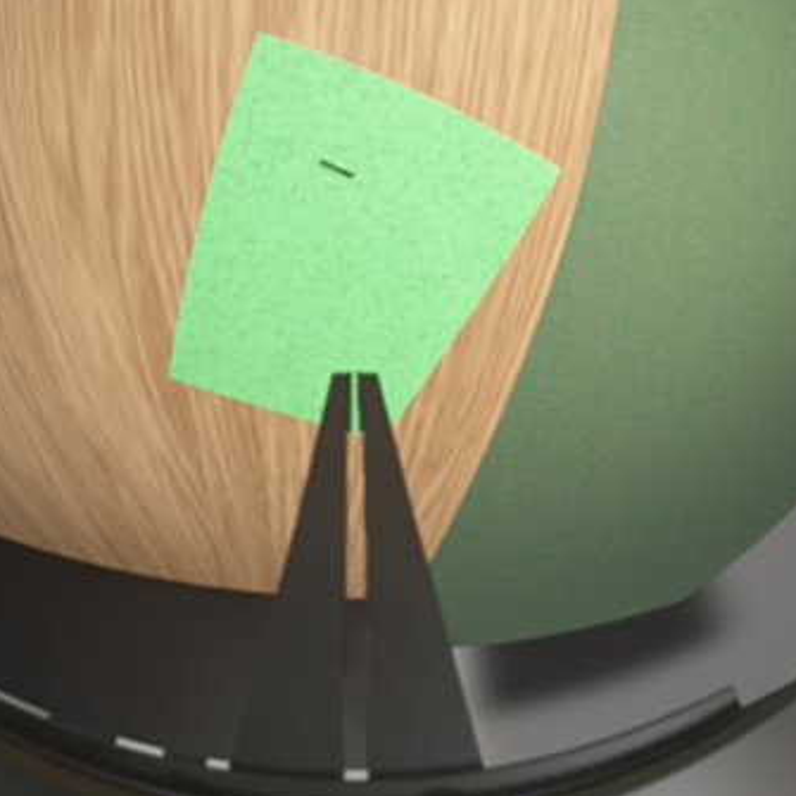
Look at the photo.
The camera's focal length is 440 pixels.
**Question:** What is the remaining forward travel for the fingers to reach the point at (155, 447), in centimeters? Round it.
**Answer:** 23

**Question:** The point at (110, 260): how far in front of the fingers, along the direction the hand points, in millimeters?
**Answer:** 208

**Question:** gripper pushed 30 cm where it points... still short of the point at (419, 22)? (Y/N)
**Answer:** N

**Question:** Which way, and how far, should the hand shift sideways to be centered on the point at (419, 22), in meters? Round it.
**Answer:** right by 0.04

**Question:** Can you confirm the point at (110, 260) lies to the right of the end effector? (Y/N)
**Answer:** N

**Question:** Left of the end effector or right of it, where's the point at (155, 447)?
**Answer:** left

